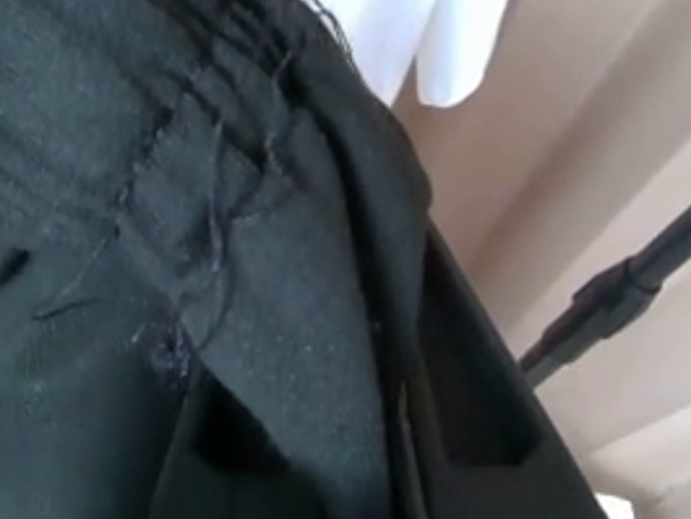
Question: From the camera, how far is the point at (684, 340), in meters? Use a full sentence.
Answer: The distance from the camera to the point at (684, 340) is 0.937 meters.

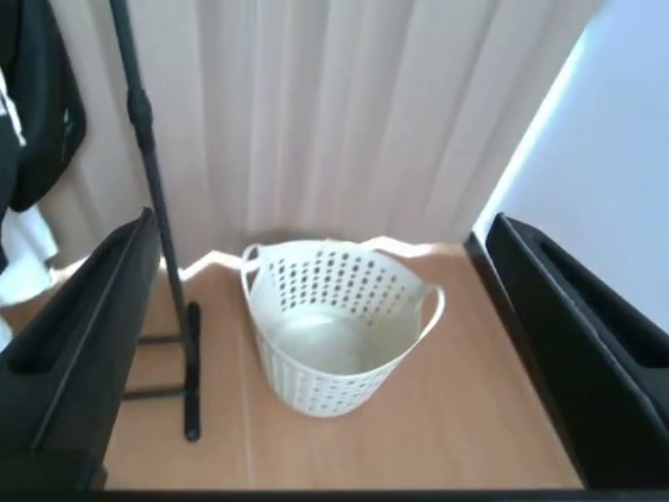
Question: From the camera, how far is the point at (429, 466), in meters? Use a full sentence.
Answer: The distance from the camera to the point at (429, 466) is 1.205 meters.

